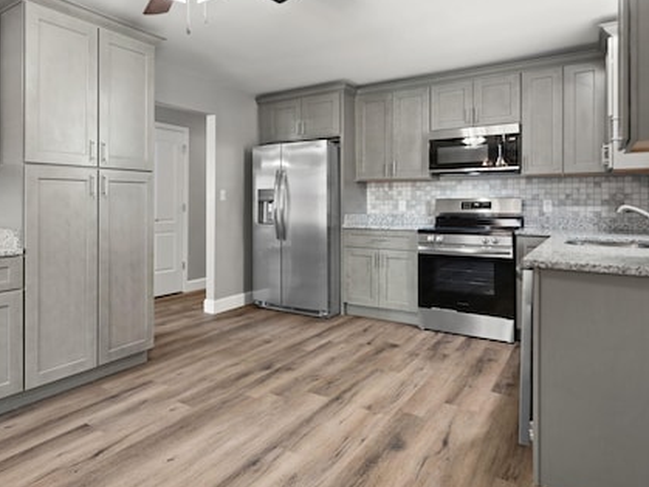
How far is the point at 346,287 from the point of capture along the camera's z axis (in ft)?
15.7

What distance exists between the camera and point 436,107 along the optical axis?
449 cm

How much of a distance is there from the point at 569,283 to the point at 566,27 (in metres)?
2.34

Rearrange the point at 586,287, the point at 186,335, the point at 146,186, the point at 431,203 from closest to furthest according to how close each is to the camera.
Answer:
the point at 586,287, the point at 146,186, the point at 186,335, the point at 431,203

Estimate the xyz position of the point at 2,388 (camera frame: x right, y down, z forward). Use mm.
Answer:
(-1711, 769, 2325)

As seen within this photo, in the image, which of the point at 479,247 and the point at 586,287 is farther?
the point at 479,247

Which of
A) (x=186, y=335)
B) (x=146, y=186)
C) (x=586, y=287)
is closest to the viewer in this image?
(x=586, y=287)

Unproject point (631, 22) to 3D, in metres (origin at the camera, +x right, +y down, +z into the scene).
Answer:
(1.11, -0.82, 1.81)

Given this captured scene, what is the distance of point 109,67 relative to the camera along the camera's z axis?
275 centimetres

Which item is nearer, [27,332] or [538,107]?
[27,332]

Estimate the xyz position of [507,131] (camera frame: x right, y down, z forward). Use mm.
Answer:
(1554, -987, 4185)

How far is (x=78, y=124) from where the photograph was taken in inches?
102

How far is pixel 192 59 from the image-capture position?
380 centimetres

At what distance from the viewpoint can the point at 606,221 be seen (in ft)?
13.8

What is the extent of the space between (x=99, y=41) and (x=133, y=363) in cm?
215

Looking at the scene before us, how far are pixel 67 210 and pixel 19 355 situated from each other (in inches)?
33.3

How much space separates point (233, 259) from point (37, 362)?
2595 mm

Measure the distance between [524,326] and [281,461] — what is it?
1.24m

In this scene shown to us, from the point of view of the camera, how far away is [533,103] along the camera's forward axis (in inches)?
161

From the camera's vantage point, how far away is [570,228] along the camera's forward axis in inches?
169

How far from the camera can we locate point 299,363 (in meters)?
3.34

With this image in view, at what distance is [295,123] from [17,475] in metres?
3.97

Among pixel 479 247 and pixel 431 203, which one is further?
pixel 431 203
